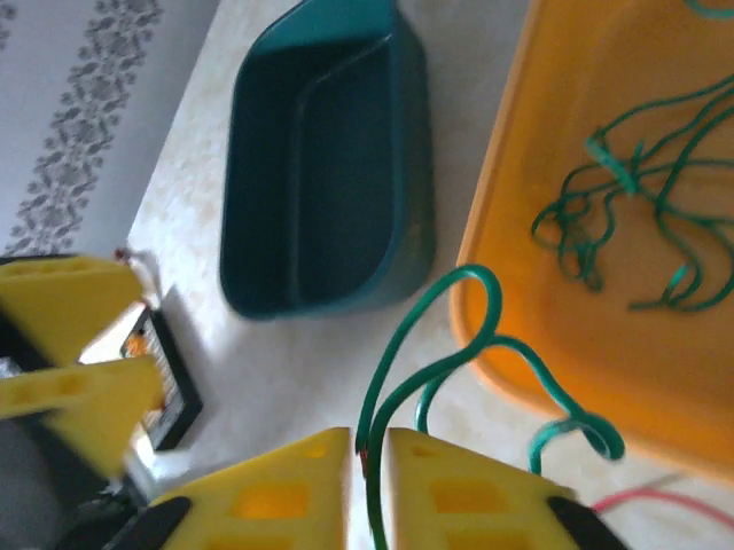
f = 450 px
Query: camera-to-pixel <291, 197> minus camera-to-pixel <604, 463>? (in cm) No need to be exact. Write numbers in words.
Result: seventeen centimetres
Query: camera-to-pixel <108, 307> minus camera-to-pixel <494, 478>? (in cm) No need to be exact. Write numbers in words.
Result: fifteen centimetres
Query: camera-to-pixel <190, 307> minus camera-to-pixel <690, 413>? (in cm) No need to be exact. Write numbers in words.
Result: twenty-seven centimetres
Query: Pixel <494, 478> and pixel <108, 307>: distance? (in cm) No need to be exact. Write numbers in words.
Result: twenty-one centimetres
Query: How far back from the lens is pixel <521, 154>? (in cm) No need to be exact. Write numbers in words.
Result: twenty-three centimetres
